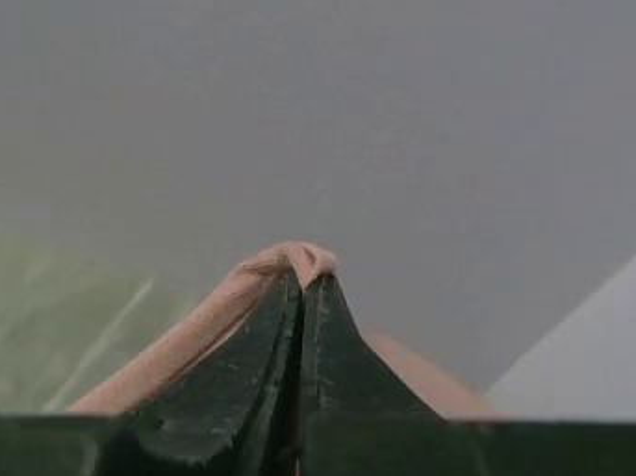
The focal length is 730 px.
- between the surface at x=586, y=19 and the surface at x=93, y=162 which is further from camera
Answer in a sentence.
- That's the surface at x=93, y=162.
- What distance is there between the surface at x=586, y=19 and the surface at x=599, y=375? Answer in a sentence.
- I'd say 28.3 centimetres.
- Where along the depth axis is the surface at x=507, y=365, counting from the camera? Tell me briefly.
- Approximately 72.6 centimetres.
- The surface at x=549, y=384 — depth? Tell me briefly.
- Roughly 64.6 centimetres from the viewpoint.
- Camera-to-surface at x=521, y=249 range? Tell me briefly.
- About 60.8 centimetres from the camera.
